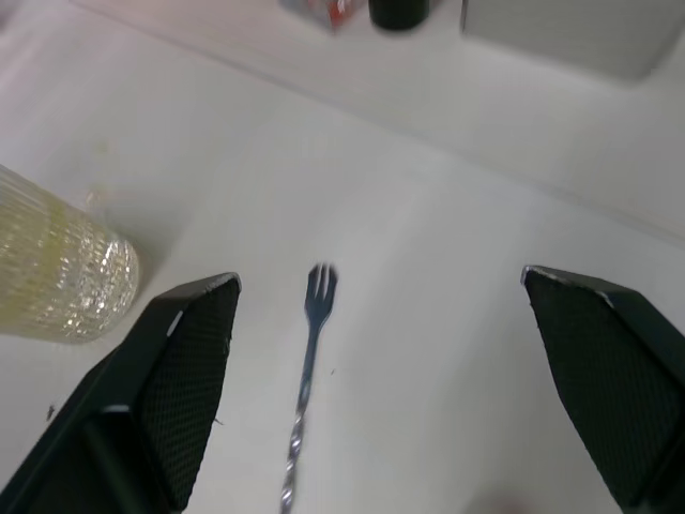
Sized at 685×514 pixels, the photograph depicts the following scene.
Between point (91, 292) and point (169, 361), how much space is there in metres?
0.173

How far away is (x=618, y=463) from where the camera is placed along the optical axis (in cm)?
6.9

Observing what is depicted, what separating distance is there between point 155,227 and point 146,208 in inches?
0.66

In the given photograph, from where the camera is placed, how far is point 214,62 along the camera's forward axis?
0.987 feet

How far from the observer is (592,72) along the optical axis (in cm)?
24.0

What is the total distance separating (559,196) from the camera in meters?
0.221

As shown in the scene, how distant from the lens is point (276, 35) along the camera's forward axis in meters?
0.301

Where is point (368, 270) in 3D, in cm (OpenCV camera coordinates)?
(1.5, 0.8, 22.0)

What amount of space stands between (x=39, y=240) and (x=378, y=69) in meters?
0.214

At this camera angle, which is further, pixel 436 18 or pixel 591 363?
pixel 436 18

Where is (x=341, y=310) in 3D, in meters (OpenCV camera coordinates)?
(0.001, 0.028, 0.214)

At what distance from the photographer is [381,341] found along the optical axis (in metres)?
0.205

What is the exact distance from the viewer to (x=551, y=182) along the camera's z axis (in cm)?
22.5

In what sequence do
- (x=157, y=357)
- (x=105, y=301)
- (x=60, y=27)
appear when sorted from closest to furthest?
(x=157, y=357), (x=105, y=301), (x=60, y=27)

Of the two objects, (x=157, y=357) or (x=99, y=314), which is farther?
(x=99, y=314)

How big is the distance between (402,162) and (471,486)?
16.6 centimetres

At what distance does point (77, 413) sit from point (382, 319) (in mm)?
163

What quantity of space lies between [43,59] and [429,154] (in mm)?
315

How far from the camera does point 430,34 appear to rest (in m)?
0.276

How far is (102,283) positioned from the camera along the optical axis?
0.692ft

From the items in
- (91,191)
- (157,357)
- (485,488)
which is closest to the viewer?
(157,357)

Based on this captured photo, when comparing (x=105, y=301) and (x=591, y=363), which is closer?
(x=591, y=363)

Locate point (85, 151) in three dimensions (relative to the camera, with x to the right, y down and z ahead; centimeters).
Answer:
(-17.3, -7.0, 28.4)
